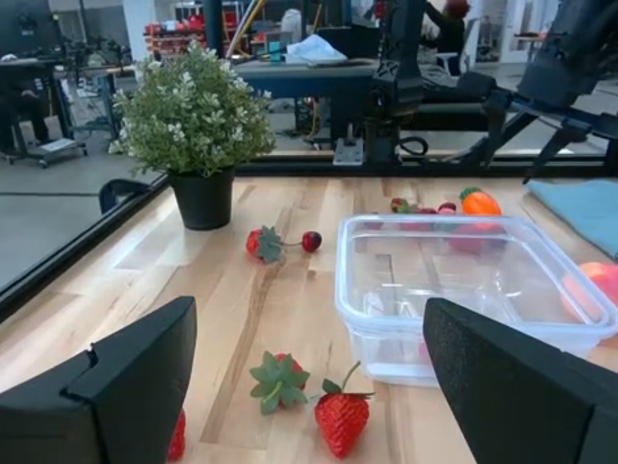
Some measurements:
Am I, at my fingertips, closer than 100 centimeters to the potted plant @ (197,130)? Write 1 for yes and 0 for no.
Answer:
1
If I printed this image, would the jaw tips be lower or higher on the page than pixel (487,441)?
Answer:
higher
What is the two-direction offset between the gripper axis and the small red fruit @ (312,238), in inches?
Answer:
right: 1.3 inches, down: 4.1 inches
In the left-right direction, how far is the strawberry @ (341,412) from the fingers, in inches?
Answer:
right: 1.2 inches
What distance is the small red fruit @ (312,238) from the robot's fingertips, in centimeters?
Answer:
36.9 centimeters
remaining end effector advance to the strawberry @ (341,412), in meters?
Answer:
0.108 meters
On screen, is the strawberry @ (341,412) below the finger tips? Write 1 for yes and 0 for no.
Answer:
1
